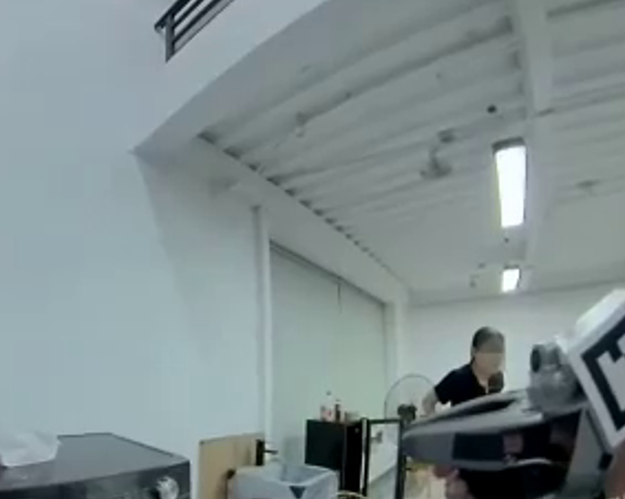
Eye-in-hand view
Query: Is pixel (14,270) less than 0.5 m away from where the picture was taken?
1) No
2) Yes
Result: 1) No
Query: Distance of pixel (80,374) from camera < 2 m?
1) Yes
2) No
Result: 1) Yes
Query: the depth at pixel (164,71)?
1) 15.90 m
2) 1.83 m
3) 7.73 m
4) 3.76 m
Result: 2) 1.83 m
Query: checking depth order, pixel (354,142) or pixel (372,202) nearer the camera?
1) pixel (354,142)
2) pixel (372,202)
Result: 1) pixel (354,142)
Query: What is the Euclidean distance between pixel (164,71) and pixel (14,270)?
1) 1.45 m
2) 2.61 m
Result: 1) 1.45 m
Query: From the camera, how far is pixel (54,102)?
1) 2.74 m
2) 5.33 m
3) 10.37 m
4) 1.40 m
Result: 4) 1.40 m
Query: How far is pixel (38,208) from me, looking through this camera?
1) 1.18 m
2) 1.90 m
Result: 1) 1.18 m
